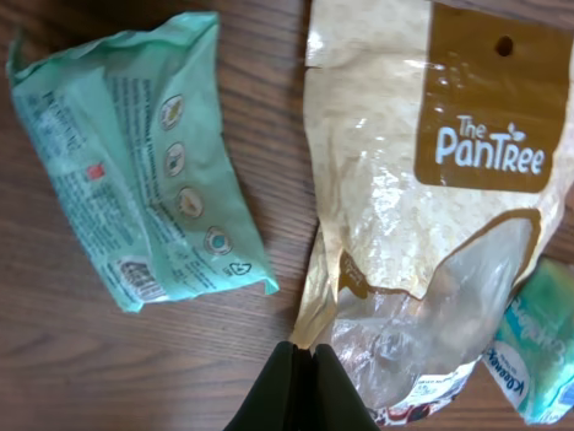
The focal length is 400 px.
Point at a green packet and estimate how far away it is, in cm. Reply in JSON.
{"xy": [115, 100], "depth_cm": 13.0}
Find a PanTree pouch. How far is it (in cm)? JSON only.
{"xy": [465, 103], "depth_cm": 15.2}
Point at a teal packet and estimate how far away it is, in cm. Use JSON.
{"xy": [568, 332], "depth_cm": 18.2}
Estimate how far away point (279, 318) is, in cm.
22.5
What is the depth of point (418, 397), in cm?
19.2
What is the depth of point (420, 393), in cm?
19.1
